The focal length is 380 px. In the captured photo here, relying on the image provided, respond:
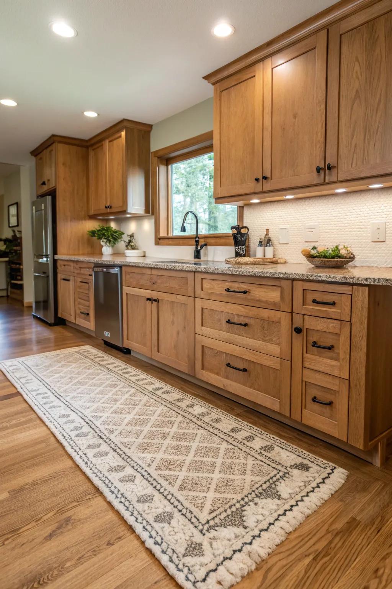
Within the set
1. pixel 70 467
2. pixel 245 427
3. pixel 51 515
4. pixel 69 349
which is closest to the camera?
pixel 51 515

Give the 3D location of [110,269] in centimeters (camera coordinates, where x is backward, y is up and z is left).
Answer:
(-351, 23, 80)

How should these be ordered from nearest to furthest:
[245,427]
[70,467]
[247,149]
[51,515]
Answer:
[51,515] < [70,467] < [245,427] < [247,149]

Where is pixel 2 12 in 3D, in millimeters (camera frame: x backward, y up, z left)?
(-2178, 1636, 1121)

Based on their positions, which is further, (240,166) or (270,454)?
(240,166)

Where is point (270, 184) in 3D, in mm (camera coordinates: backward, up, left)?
(-2432, 713, -485)

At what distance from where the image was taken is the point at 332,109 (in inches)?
81.3

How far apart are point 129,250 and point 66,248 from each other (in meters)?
1.26

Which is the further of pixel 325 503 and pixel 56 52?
pixel 56 52

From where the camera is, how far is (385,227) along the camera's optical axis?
212 centimetres

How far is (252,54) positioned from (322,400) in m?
2.23

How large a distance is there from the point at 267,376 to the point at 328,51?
1830mm

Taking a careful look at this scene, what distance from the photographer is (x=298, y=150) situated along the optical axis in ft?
7.41

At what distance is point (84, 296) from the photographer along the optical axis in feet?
13.6

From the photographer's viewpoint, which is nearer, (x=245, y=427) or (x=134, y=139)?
(x=245, y=427)

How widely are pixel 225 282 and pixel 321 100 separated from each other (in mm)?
1157

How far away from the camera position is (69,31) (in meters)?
2.36

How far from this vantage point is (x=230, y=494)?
58.5 inches

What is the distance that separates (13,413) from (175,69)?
265 centimetres

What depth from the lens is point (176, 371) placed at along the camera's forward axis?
2.91m

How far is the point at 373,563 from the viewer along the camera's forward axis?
3.83 feet

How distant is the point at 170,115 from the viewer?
381 cm

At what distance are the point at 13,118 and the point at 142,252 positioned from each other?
1954 mm
